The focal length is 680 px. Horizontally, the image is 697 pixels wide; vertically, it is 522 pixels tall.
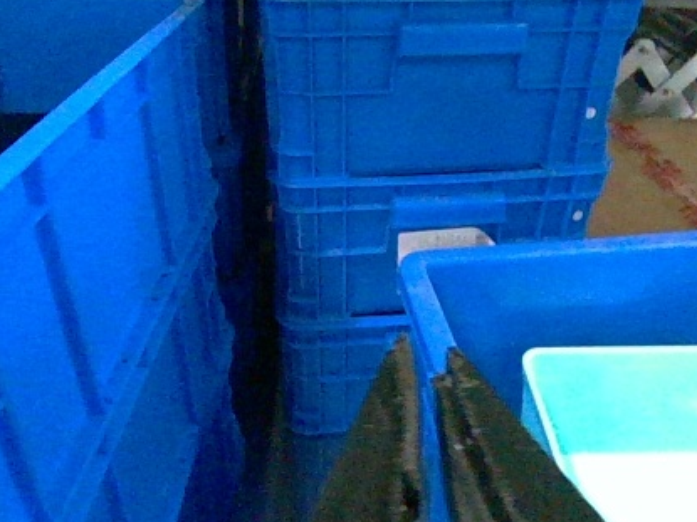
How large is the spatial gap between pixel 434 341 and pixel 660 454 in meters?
0.248

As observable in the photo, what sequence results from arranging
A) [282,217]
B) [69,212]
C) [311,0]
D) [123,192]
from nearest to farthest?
[69,212] → [123,192] → [311,0] → [282,217]

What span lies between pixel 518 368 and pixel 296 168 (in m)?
0.245

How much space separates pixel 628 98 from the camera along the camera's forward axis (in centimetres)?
105.2

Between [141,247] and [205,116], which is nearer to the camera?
[141,247]

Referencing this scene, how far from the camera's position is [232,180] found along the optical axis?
646 mm

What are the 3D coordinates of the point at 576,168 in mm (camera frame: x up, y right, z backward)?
(85, 209, -618)

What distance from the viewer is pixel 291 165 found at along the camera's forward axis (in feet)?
1.911

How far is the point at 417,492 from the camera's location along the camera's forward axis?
0.082 m

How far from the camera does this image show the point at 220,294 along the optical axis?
0.641 m

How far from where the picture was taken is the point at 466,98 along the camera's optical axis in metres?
0.571

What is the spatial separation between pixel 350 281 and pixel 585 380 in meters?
0.253

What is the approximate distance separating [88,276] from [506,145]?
1.281ft

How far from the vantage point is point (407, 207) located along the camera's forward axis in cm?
60.5

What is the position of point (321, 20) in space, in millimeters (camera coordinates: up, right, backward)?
(187, -21, -523)

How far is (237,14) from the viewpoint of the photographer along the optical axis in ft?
2.073

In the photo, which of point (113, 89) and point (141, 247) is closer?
point (113, 89)

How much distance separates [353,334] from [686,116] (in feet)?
2.421

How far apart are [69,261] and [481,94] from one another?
378 mm

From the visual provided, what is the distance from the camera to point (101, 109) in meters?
0.334

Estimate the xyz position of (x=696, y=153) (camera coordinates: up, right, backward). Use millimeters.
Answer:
(155, 500, -965)

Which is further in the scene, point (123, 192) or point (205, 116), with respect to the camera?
point (205, 116)

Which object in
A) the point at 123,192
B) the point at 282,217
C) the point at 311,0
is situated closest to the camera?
the point at 123,192
